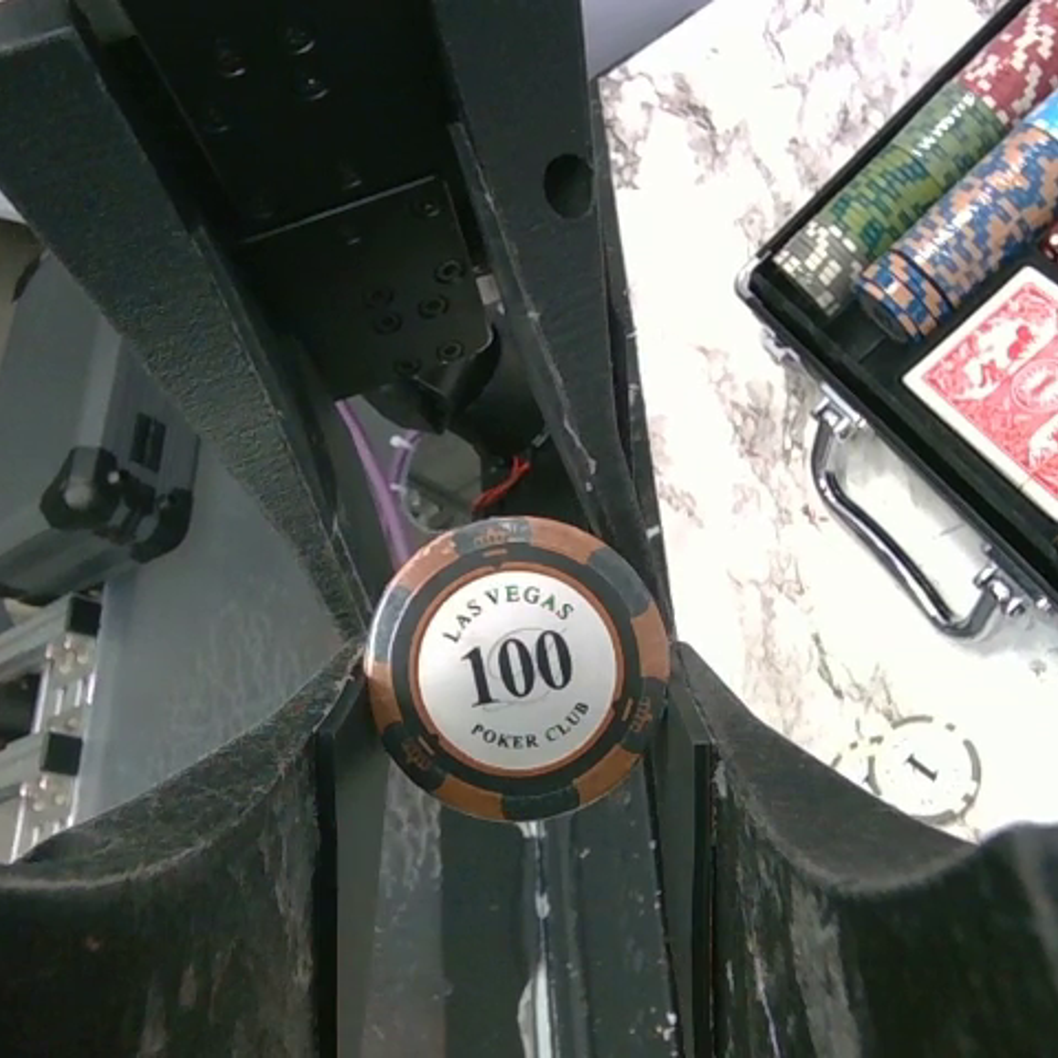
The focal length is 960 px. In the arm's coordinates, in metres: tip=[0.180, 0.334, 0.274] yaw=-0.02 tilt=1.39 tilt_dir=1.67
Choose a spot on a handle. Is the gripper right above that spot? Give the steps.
Handle: pixel (997, 600)
Going straight down, the gripper lands at: (531, 656)
Gap right in the image ≈ 0.030 m
Gap up in the image ≈ 0.083 m
Image right, in the arm's axes = (cos(yaw), sin(yaw)) = (cos(-0.02), sin(-0.02)) = (1.000, -0.020)
Image up, in the arm's axes = (-sin(yaw), cos(yaw)) = (0.020, 1.000)
Move = gap right × image right + gap up × image up = 0.030 × (1.000, -0.020) + 0.083 × (0.020, 1.000) = (0.032, 0.082) m
New position = tip + move = (0.180, 0.334) + (0.032, 0.082) = (0.212, 0.416) m
Length of the move = √(0.032² + 0.082²) = 0.088 m
Lined up (within 0.02 m)? 0.088 ≥ 0.02, so no
